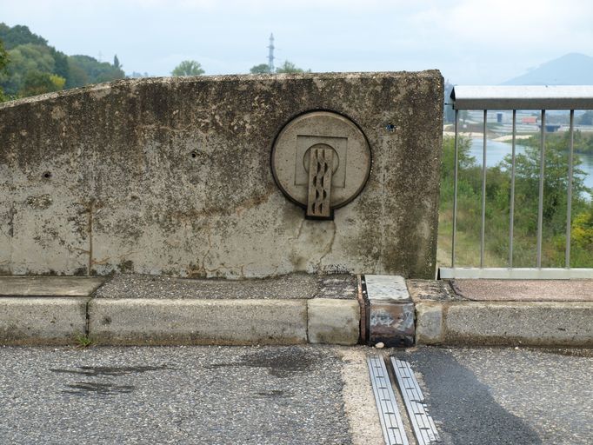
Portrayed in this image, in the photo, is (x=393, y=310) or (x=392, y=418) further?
(x=393, y=310)

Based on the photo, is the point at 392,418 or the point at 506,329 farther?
the point at 506,329

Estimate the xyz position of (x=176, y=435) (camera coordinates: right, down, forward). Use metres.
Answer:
(-0.47, 0.84, 3.13)

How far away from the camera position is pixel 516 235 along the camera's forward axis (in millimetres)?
16594

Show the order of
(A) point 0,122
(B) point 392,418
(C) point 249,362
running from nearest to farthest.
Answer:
1. (B) point 392,418
2. (C) point 249,362
3. (A) point 0,122

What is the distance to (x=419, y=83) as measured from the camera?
4738 mm

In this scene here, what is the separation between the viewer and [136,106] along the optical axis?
15.7ft

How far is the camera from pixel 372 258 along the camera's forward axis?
490 cm

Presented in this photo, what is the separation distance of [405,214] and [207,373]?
1649mm

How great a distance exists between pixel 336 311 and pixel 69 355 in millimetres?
1445

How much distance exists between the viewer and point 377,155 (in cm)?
480

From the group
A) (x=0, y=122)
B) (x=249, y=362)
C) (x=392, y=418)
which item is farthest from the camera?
(x=0, y=122)

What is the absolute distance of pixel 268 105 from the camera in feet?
15.7

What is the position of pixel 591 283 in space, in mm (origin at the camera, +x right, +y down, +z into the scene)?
(1786, 371, 4801)

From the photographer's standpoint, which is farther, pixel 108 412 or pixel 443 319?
pixel 443 319

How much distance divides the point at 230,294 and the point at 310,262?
597 millimetres

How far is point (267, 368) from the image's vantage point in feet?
13.0

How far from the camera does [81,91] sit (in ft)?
15.7

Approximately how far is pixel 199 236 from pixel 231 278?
331mm

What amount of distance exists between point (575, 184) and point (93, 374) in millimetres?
15805

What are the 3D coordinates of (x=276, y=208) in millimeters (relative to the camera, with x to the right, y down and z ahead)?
(-120, -88, 4883)

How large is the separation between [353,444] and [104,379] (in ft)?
4.51

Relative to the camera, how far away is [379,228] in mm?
4859
